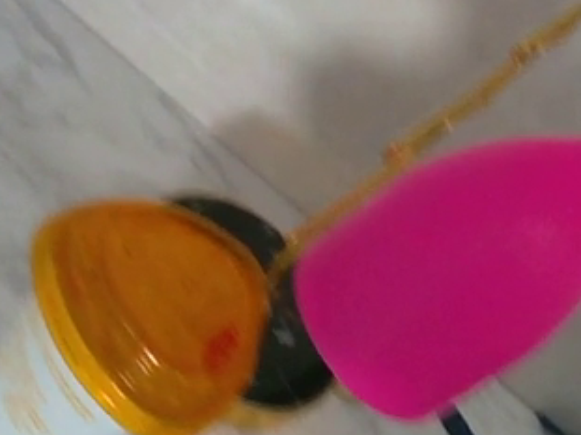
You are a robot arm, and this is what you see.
Question: Give the depth of the spot at pixel 482,17 relative to the camera. In m, please.
Answer: Roughly 0.462 m from the viewpoint.

Question: Let me know the depth of the spot at pixel 126,126. In m, please.
Answer: 0.498 m or so.

Question: From this vantage point, how far off is the spot at pixel 184,58? In m, please.
Answer: Roughly 0.537 m.

Question: Verify: the spot at pixel 363,15 has smaller depth from the camera than the spot at pixel 144,398. Return a boolean.
Answer: False

Question: I'd like the distance from the camera to the spot at pixel 329,83. In m, please.
Answer: I'd say 0.518 m.

Question: How far does the camera sit from the spot at pixel 507,346? In m, please.
Answer: Close to 0.238 m.

